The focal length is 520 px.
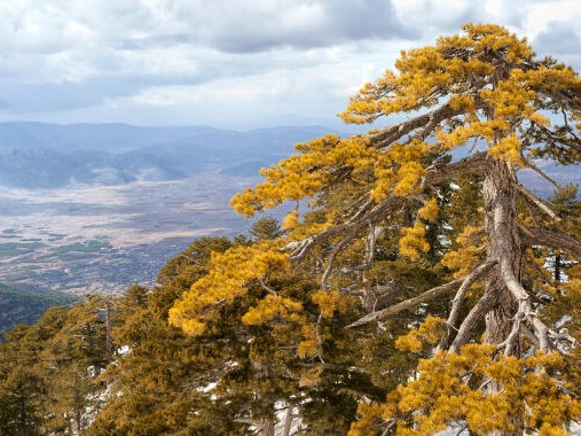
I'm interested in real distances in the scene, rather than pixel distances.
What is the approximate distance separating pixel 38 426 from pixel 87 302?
7.93 meters

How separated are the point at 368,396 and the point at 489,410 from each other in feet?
20.8

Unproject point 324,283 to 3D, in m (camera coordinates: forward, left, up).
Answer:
(9.56, -0.65, -1.22)

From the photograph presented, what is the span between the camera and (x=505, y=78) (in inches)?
372

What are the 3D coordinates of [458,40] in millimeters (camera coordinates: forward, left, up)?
(9370, -3123, 3281)

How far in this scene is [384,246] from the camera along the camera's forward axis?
68.8 ft

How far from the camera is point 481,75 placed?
913cm

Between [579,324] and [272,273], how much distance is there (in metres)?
16.0

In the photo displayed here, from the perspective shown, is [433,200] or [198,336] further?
[198,336]

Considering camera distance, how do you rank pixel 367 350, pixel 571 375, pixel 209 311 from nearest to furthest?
pixel 571 375 → pixel 209 311 → pixel 367 350

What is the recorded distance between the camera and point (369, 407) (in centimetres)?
779

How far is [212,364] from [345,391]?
3179 mm

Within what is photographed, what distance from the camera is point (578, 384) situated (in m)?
6.59

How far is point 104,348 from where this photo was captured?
118 feet

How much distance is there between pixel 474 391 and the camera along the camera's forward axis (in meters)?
6.65

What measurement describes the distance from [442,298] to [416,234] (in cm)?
1150

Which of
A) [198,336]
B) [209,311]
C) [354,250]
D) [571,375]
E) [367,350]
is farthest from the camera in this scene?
[354,250]

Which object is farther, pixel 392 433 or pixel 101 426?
pixel 101 426

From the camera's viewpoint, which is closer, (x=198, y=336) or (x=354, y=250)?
(x=198, y=336)

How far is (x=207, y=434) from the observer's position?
39.0 feet

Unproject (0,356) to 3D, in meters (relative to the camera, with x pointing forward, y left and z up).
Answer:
(38.43, 20.53, -9.83)

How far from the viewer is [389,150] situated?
352 inches

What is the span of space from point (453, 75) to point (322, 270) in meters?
5.42
